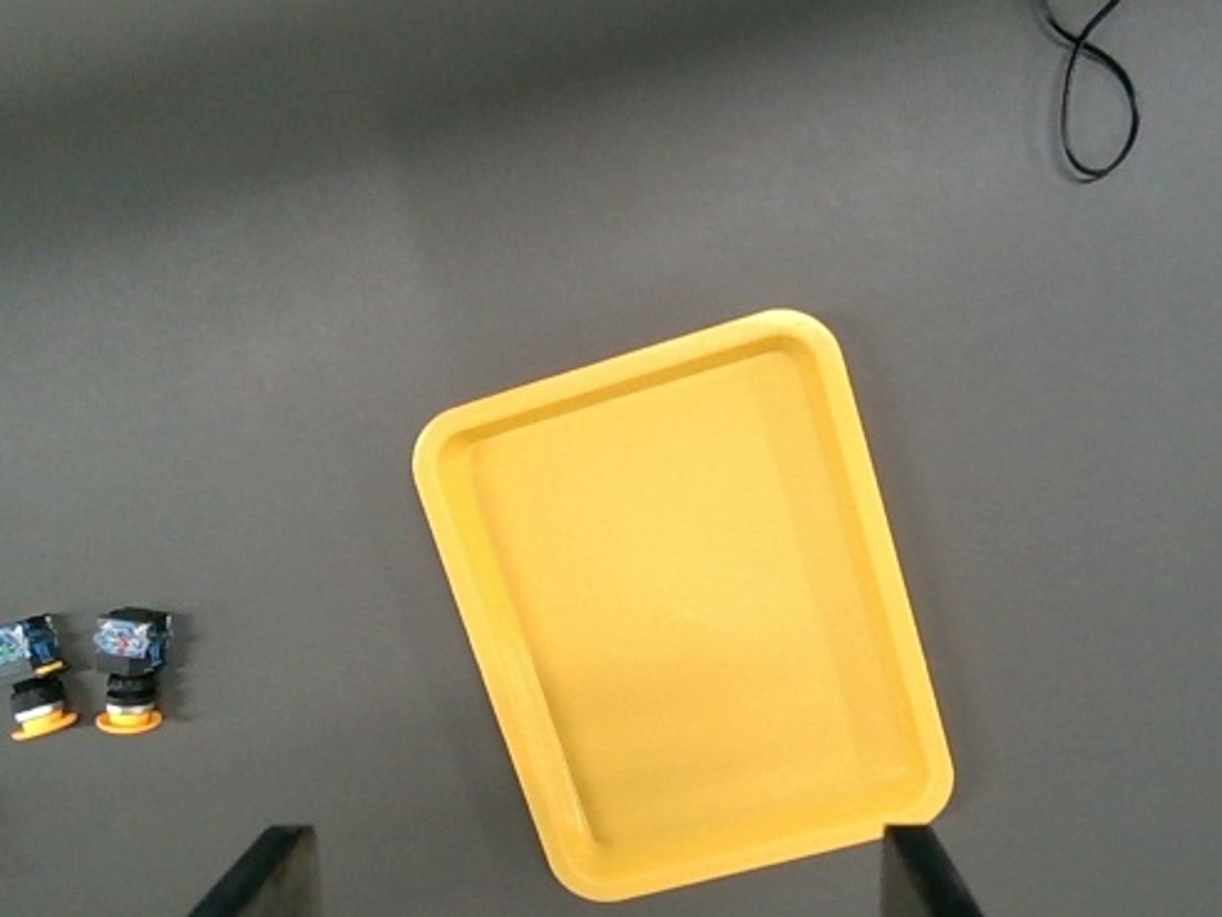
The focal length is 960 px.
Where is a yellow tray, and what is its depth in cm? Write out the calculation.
Position in the image: (656, 518)
Edges: (611, 360), (762, 863)
Size in pixels = √((762 − 611)² + (863 − 360)²) = 525 px
Physical size ≈ 33.3 cm
Depth = focal length × physical size / size in pixels = 960 × 33.3 / 525 = 60.9 cm
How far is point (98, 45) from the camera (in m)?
0.59
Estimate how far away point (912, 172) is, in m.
0.56
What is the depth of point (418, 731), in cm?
65.1
